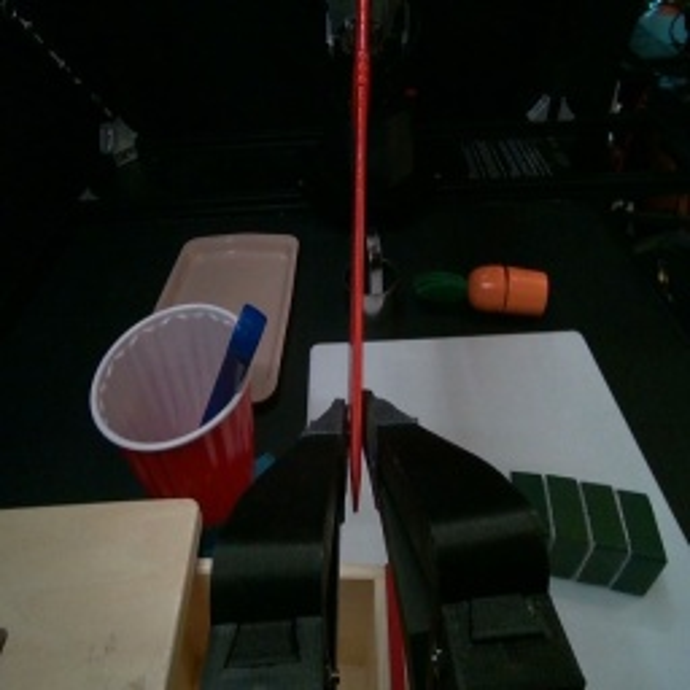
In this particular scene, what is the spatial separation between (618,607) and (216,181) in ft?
1.91

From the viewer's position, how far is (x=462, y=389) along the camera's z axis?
34.8 cm

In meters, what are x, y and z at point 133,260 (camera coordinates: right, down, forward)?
(-0.266, -0.080, 0.513)

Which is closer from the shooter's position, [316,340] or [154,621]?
[154,621]

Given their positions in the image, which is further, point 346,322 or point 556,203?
point 556,203

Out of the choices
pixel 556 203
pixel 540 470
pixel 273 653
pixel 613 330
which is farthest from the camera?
pixel 556 203

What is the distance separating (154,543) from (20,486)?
237 mm

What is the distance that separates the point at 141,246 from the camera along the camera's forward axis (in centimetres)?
53.2

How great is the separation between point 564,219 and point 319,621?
54.3 centimetres

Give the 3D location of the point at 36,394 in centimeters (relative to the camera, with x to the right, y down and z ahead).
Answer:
(-28.6, 3.3, 37.8)

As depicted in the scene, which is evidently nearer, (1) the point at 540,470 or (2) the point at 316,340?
(1) the point at 540,470

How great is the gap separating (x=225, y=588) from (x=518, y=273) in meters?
0.37

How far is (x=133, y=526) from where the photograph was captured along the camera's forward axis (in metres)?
0.17

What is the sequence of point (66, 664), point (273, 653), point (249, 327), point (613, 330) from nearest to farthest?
1. point (273, 653)
2. point (66, 664)
3. point (249, 327)
4. point (613, 330)

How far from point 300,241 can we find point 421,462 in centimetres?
44.3

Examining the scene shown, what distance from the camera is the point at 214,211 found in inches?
22.00

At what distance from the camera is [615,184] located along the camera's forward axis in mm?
532

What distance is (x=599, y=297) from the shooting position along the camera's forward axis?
16.37 inches

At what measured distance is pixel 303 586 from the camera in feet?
0.23

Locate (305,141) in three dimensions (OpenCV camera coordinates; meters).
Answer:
(-0.064, -0.238, 0.643)

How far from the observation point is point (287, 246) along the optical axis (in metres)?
0.49

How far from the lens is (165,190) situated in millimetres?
594

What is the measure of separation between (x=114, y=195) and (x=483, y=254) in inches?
20.19
